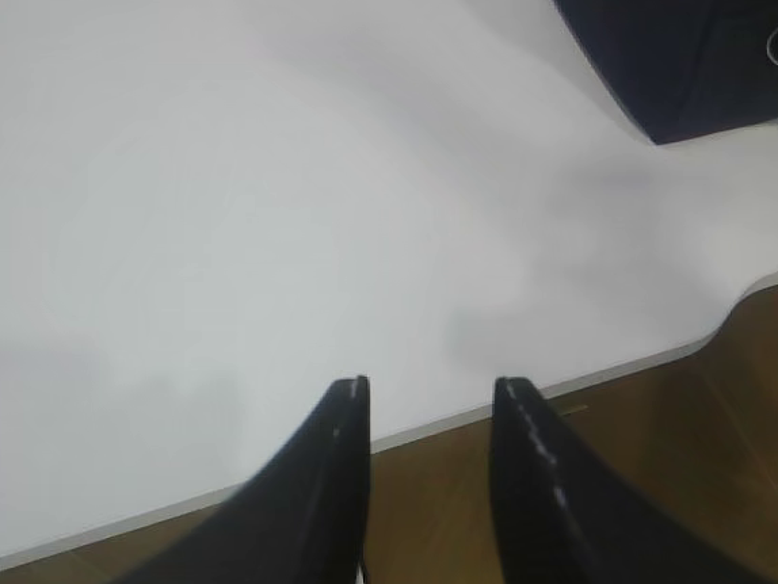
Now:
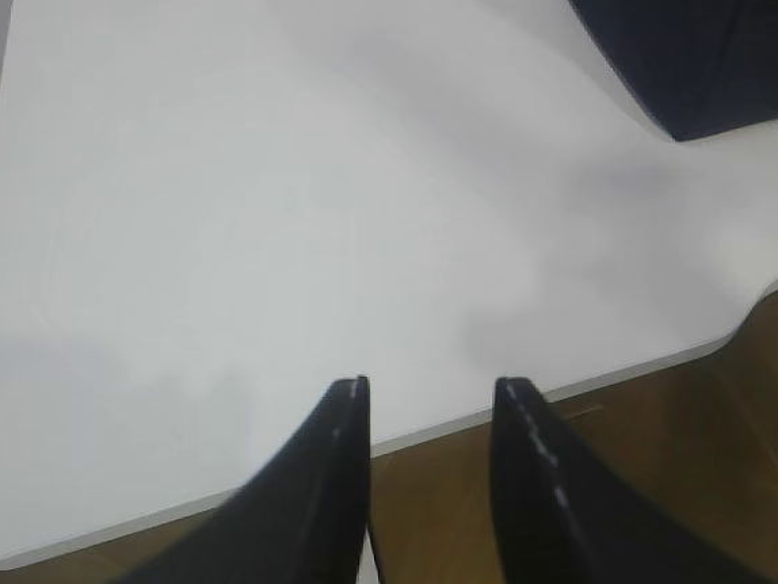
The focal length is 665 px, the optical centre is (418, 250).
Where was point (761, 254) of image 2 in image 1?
[740, 255]
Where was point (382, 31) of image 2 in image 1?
[369, 36]
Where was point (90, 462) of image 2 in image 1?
[78, 465]
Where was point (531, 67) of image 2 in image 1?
[517, 71]
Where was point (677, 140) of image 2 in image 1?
[656, 143]
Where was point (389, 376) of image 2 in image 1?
[383, 376]
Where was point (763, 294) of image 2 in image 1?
[744, 294]
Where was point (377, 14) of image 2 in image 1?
[364, 18]
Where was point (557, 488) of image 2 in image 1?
on the gripper
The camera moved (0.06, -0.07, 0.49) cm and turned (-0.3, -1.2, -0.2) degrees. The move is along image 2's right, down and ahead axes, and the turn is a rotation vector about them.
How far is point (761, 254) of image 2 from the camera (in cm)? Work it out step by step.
Same point in image 1: (740, 255)
Lens distortion: small
Without the rotation = (740, 255) rotated by (0.3, 1.2, 0.2) degrees = (757, 253)
Shift in x = 757 - 761 = -4 px, too small to triangulate
Estimated depth ≈ 41.2 cm
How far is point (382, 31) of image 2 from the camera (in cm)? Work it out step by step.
Same point in image 1: (369, 36)
Lens distortion: small
Without the rotation = (369, 36) rotated by (0.3, 1.2, 0.2) degrees = (384, 32)
Shift in x = 384 - 382 = 2 px, too small to triangulate
Estimated depth ≈ 55.8 cm
